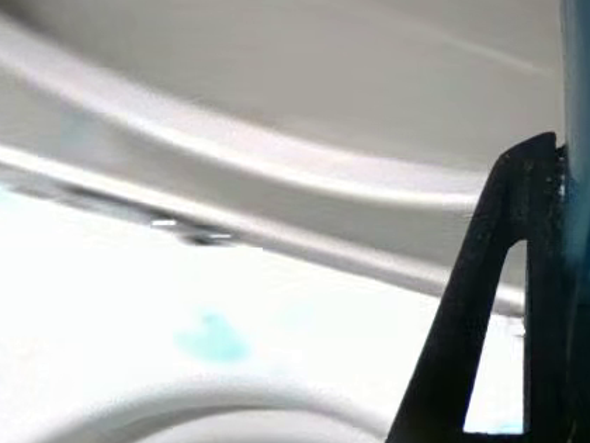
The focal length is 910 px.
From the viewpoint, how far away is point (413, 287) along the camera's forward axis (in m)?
0.348

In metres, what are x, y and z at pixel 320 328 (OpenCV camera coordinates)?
(0.011, 0.043, 0.370)

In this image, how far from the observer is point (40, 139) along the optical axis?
0.359 metres

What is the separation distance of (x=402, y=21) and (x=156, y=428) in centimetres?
24.4

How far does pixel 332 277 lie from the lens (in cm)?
37.5

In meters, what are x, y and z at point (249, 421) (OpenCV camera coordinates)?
(-0.018, 0.087, 0.411)

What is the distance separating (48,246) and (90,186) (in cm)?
5.4

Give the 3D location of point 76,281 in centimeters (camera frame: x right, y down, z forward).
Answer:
(-8.6, 2.5, 40.5)

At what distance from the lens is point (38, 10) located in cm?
29.0

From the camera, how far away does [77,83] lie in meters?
0.272

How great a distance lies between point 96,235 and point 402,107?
0.194 m

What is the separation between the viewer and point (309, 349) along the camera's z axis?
0.369 metres

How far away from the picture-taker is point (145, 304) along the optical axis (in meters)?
0.394

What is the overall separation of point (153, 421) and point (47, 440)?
0.040 metres

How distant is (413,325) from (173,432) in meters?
0.129

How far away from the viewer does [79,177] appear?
14.66 inches

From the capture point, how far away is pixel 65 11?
28.7cm
